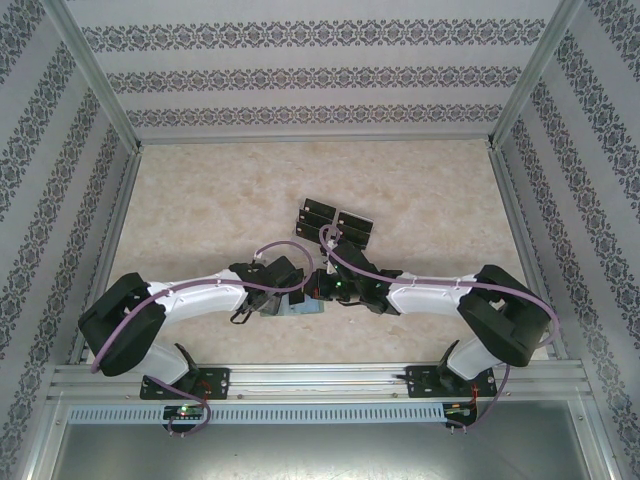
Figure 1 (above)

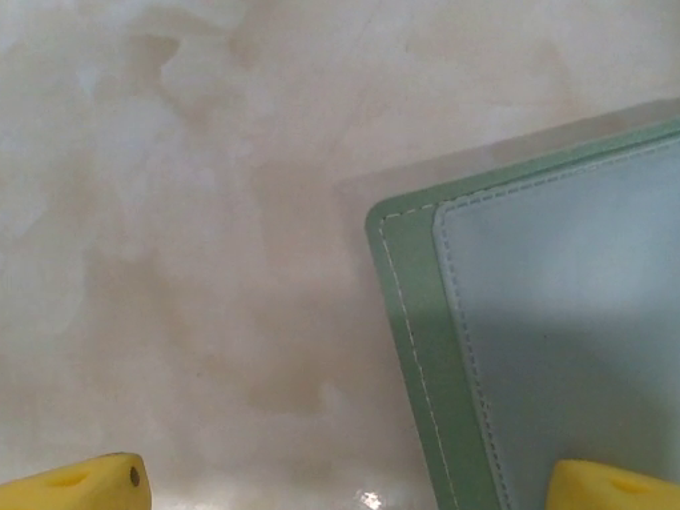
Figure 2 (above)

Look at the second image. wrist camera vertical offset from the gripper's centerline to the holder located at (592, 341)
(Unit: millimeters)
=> Viewed through the wrist-mounted camera, the holder located at (592, 341) is displaced vertically from the gripper's boresight by 23 millimeters up.
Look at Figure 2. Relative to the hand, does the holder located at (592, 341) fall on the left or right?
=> Relative to the gripper, the holder located at (592, 341) is on the right.
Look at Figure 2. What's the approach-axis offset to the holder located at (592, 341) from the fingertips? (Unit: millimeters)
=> Moving straight along its axis, the tool tip reaches the level of the holder located at (592, 341) after 11 millimeters.
